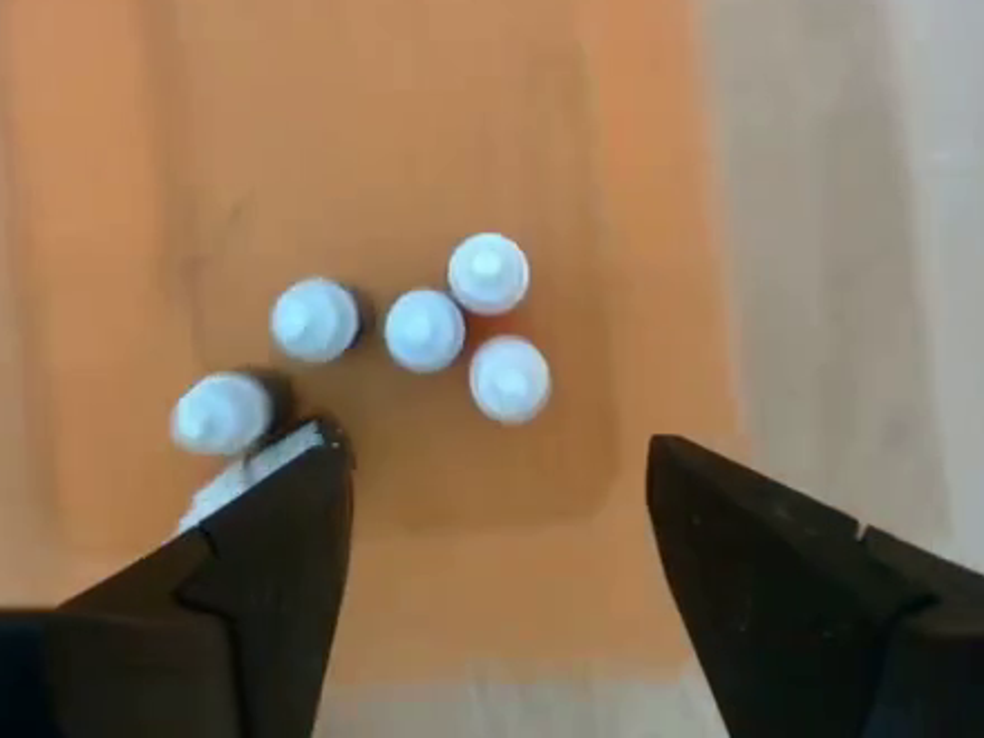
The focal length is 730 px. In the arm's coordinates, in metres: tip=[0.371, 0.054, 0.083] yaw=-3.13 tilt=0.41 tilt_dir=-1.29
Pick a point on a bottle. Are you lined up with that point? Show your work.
Bottle: pixel (486, 260)
Spot straight below the gripper: (509, 426)
Gap right in the picture ≈ -0.006 m
Gap up in the picture ≈ 0.038 m
Picture right, in the arm's axes = (cos(yaw), sin(yaw)) = (cos(-3.13), sin(-3.13)) = (-1.000, -0.012)
Picture up, in the arm's axes = (-sin(yaw), cos(yaw)) = (0.012, -1.000)
Move = gap right × picture right + gap up × picture up = -0.006 × (-1.000, -0.012) + 0.038 × (0.012, -1.000) = (0.006, -0.038) m
Target = tip + move = (0.371, 0.054) + (0.006, -0.038) = (0.377, 0.016) m
Distance to move = √(0.006² + (-0.038)²) = 0.038 m
Lined up (within 0.02 m)? 0.038 ≥ 0.02, so no
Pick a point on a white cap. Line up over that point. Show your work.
White cap: pixel (506, 367)
Spot straight below the gripper: (509, 426)
Gap right in the picture ≈ -0.001 m
Gap up in the picture ≈ 0.014 m
Picture right, in the arm's axes = (cos(yaw), sin(yaw)) = (cos(-3.13), sin(-3.13)) = (-1.000, -0.012)
Picture up, in the arm's axes = (-sin(yaw), cos(yaw)) = (0.012, -1.000)
Move = gap right × picture right + gap up × picture up = -0.001 × (-1.000, -0.012) + 0.014 × (0.012, -1.000) = (0.001, -0.014) m
Target = tip + move = (0.371, 0.054) + (0.001, -0.014) = (0.372, 0.040) m
Distance to move = √(0.001² + (-0.014)²) = 0.014 m
Lined up already (within 0.02 m)? 0.014 < 0.02, so yes
